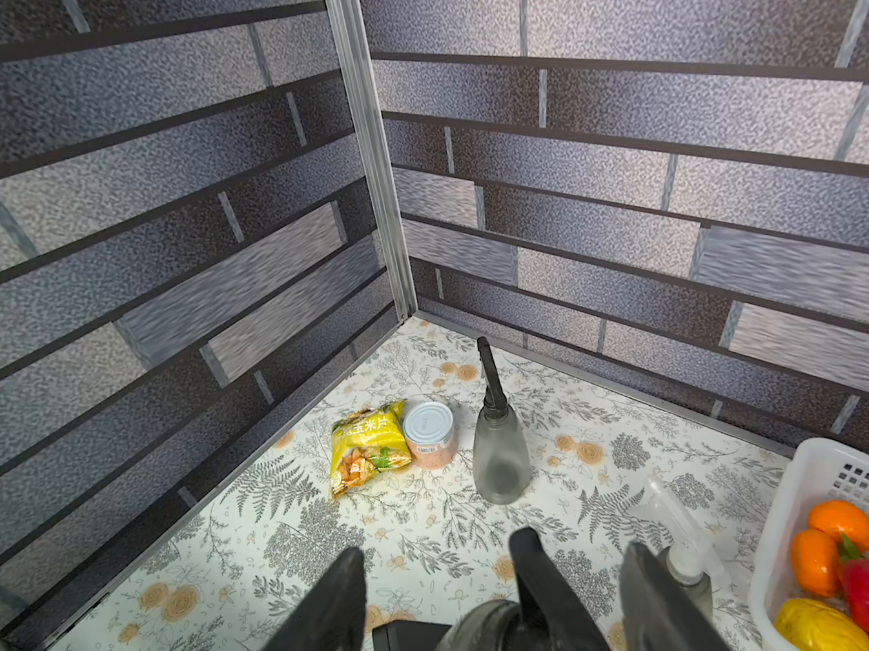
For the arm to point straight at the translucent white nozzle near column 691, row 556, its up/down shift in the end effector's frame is 25 cm down.
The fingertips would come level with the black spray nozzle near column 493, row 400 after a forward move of 37 cm.
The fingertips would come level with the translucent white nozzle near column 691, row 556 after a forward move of 19 cm.
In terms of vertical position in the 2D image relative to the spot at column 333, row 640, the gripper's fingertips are further up.
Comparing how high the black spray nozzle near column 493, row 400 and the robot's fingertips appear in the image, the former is higher.
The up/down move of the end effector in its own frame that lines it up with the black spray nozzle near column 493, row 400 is 23 cm down.
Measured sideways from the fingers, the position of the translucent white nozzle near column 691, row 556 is 18 cm right.
